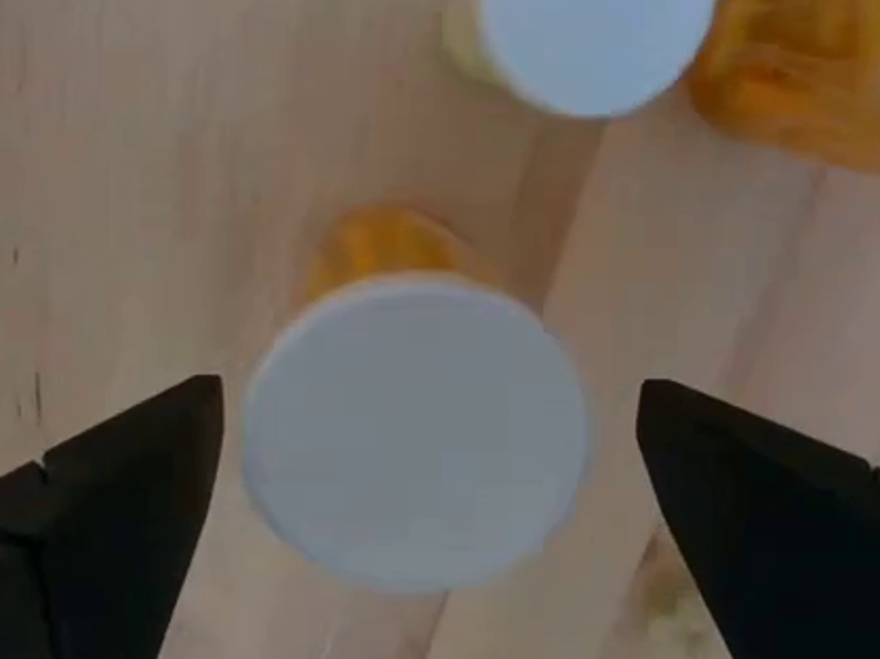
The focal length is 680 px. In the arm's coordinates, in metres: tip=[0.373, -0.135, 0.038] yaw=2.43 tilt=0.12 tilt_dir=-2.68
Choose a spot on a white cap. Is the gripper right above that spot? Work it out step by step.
White cap: pixel (420, 424)
Spot straight below the gripper: (442, 416)
Offset right in the image ≈ -0.005 m
Offset up in the image ≈ 0.006 m
Image right, in the arm's axes = (cos(yaw), sin(yaw)) = (cos(2.43), sin(2.43)) = (-0.757, 0.653)
Image up, in the arm's axes = (-sin(yaw), cos(yaw)) = (-0.653, -0.757)
Move = offset right · image right + offset up · image up = -0.005 · (-0.757, 0.653) + 0.006 · (-0.653, -0.757) = (0.000, -0.008) m
Goal = tip + move = (0.373, -0.135) + (0.000, -0.008) = (0.373, -0.143) m
Length of the move = √(0.000² + (-0.008)²) = 0.008 m
Lined up (within 0.02 m)? 0.008 < 0.02, so yes
